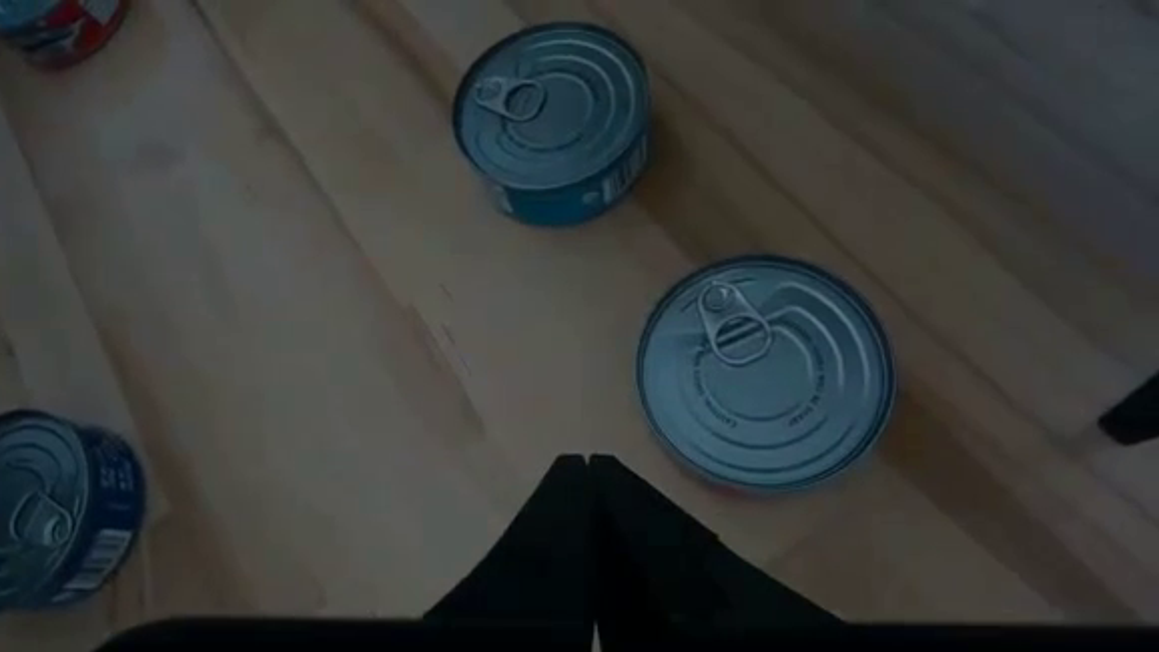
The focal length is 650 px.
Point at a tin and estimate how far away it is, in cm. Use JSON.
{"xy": [31, 518], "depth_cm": 26.9}
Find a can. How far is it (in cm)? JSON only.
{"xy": [552, 91], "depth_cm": 28.0}
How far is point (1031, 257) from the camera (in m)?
0.248
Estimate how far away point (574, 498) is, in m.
0.084
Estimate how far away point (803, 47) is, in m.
0.296
